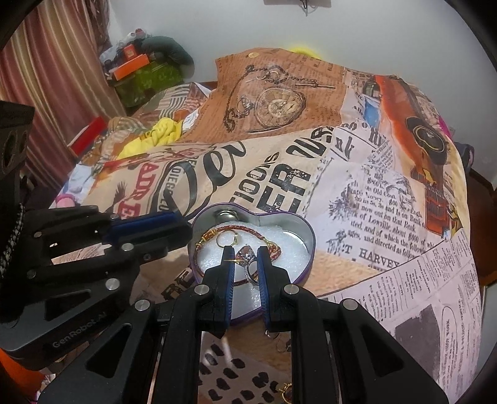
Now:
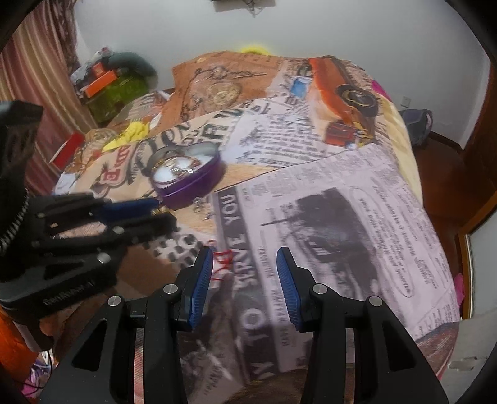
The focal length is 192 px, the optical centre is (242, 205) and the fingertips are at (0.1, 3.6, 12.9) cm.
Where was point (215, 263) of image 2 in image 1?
out of view
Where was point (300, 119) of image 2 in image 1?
[399, 180]
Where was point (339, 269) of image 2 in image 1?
out of view
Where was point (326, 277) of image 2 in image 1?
out of view
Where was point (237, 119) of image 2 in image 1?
[324, 164]
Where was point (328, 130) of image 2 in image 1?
[427, 205]
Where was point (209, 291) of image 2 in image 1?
out of view
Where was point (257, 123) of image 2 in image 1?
[350, 178]
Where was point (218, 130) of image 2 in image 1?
[296, 177]
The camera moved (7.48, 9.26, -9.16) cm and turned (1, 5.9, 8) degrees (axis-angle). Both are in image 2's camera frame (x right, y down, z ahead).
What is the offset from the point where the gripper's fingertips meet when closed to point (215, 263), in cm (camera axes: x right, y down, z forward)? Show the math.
In image 1: out of view, so can't triangulate
Depth by eye ≈ 16.6 cm
Right of the camera ≈ -2.4 cm
Down from the camera ≈ 5.2 cm
From the fingertips = (right, down, depth) − fingertips = (-2.4, 5.2, 16.6) − (0.1, 3.6, 12.9) = (-2.5, 1.6, 3.7) cm
Between the fingers? no
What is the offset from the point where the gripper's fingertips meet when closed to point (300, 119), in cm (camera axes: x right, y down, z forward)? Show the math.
In image 1: (399, 180)
Lens distortion: too large to triangulate
Depth by eye ≈ 29.3 cm
Right of the camera ≈ 10.0 cm
Down from the camera ≈ -14.7 cm
From the fingertips = (right, down, depth) − fingertips = (10.0, -14.7, 29.3) − (0.1, 3.6, 12.9) = (9.9, -18.3, 16.4) cm
Between the fingers? no
